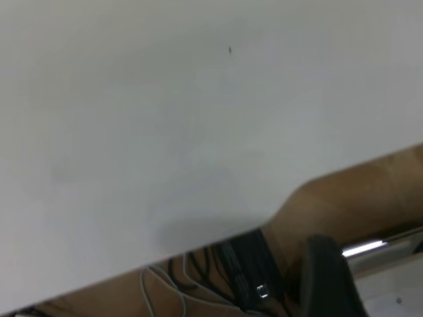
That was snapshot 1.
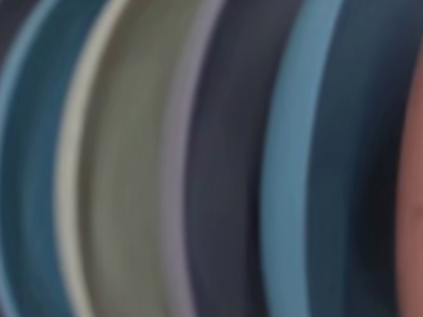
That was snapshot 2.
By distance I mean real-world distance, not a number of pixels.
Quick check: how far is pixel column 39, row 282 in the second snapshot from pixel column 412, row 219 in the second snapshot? 0.132 metres or so.
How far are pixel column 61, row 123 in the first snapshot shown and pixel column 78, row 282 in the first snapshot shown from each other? Close to 0.140 metres.
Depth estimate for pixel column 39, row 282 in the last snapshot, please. I'd say 0.250 metres.
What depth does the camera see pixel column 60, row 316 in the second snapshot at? 0.254 metres, roughly.
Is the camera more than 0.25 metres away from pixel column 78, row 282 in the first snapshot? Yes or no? yes
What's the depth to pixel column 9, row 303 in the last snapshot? 0.245 metres.
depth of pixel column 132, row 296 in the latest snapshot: Its depth is about 0.232 metres.
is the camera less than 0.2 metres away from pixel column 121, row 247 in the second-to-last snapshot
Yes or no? no
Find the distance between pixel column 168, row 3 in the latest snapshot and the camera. Roughly 0.251 metres.
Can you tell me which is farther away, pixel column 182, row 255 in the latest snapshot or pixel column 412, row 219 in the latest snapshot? I'd go with pixel column 182, row 255 in the latest snapshot.
